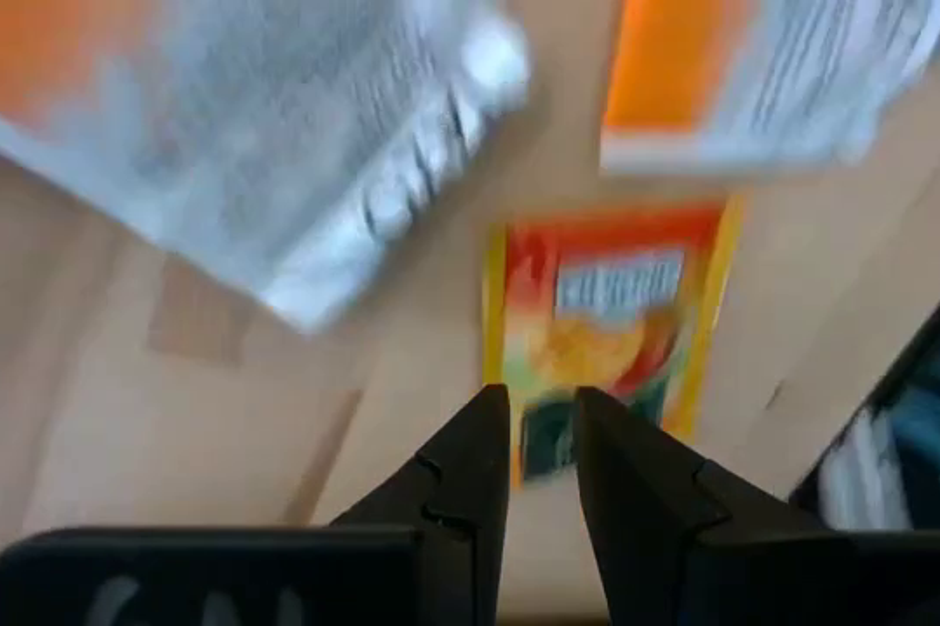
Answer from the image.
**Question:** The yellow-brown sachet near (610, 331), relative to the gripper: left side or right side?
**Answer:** Right, I think.

